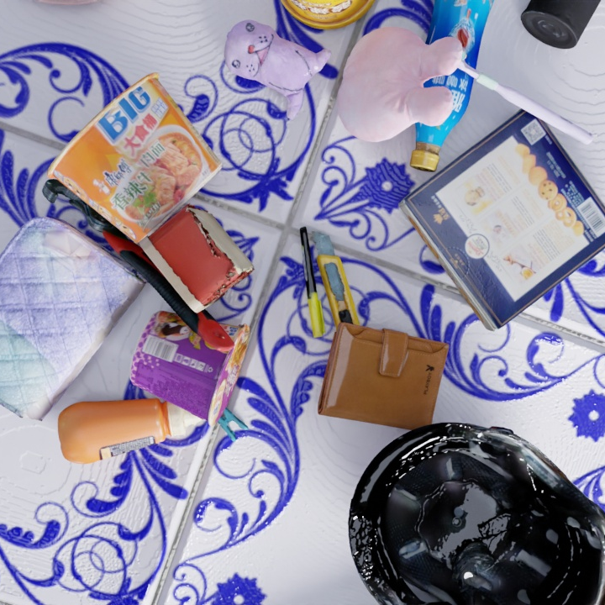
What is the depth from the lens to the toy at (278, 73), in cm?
83.0
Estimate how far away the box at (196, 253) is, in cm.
77.2
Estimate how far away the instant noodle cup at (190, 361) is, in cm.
81.3
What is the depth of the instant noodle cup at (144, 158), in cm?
77.8
